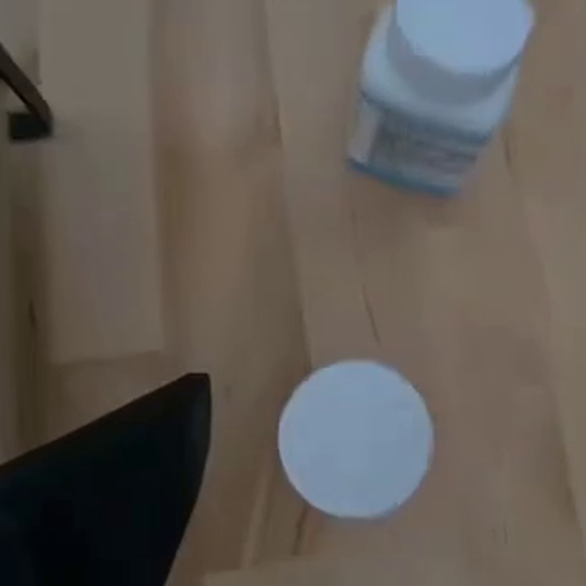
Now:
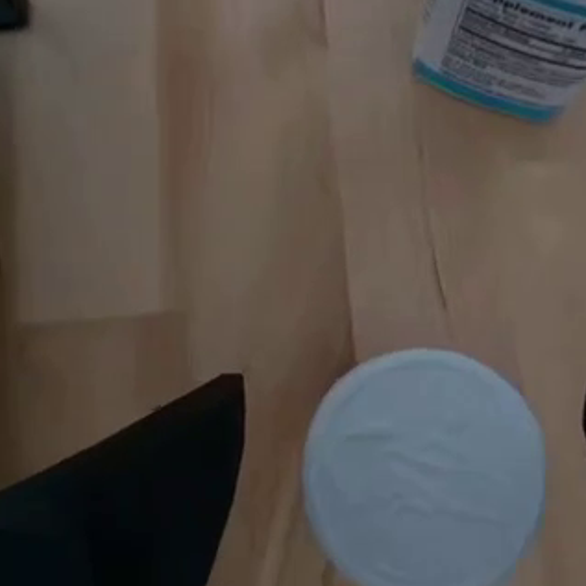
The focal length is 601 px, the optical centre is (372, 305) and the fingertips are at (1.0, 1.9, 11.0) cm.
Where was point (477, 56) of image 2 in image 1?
[391, 155]
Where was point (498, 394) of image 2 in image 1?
[398, 389]
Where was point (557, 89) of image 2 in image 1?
[450, 177]
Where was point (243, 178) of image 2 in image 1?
[221, 245]
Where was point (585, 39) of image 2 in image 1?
[460, 147]
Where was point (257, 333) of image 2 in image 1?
[238, 361]
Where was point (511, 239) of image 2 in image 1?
[422, 283]
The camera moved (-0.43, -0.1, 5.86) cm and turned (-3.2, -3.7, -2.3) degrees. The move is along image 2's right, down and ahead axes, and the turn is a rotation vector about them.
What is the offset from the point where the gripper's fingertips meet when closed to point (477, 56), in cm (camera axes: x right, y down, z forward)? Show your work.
In image 1: (391, 155)
Lens distortion: small
Corrected for the turn = (391, 155) rotated by (3.2, 3.7, 2.3) degrees = (437, 120)
Shift in y = 120 - 56 = 64 px
Pixels from centre = 120 - 305 = -185 px
Depth = (focal length · move down - pixels from centre · move ahead) / shift = (601 · (-0.1) - (-185) · 5.86) / 64 = (-60.1 - (-1084.1)) / 64 = 1024 / 64 = 16.0 cm
Right of the camera = (x - centre x) · depth / focal length = (477 - 372) · 16.0 / 601 = 2.8 cm
Down from the camera = (y - centre y) · depth / focal length = (56 - 305) · 16.0 / 601 = -6.6 cm
Offset = (right, down, depth) - fingertips = (2.8, -6.6, 16.0) - (1.0, 1.9, 11.0) = (1.8, -8.5, 5.0) cm
Is that point where the fingertips would close? no
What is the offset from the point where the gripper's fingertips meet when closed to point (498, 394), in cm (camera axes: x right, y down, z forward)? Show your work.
In image 1: (398, 389)
Lens distortion: small
Corrected for the turn = (398, 389) rotated by (3.2, 3.7, 2.3) degrees = (434, 357)
Shift in x = 434 - 498 = -64 px
Pixels from centre = 434 - 372 = 62 px
Depth = (focal length · move right - pixels from centre · move ahead) / shift = (601 · (-0.43) - 62 · 5.86) / (-64) = (-258.43 - 363.32) / (-64) = -621.75 / (-64) = 9.7 cm
Right of the camera = (x - centre x) · depth / focal length = (498 - 372) · 9.7 / 601 = 2.0 cm
Down from the camera = (y - centre y) · depth / focal length = (394 - 305) · 9.7 / 601 = 1.4 cm
Offset = (right, down, depth) - fingertips = (2.0, 1.4, 9.7) - (1.0, 1.9, 11.0) = (1.0, -0.5, -1.3) cm
Is that point where the fingertips would close? yes
